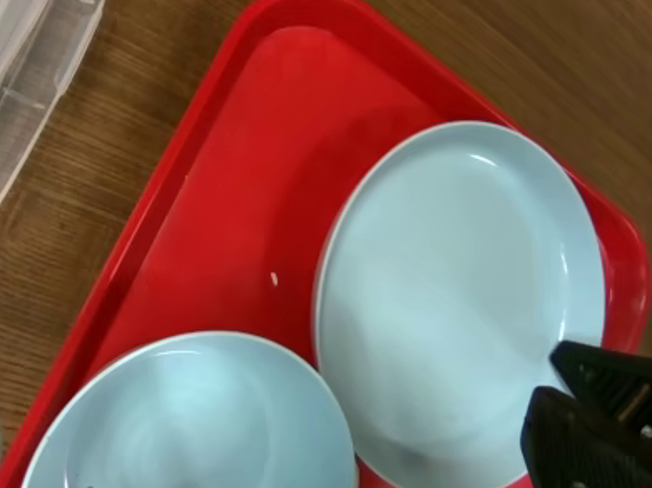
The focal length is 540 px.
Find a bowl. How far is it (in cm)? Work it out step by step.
Location: (458, 278)
Edges: (364, 460), (543, 150)
Apparent span = √((543 - 364)² + (460 - 150)²) = 358 px
Real span ≈ 18.5 cm
Depth = focal length · real span / apparent span = 540 · 18.5 / 358 = 27.9 cm
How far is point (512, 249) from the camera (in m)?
0.304
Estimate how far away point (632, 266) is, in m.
0.332
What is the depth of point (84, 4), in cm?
21.3
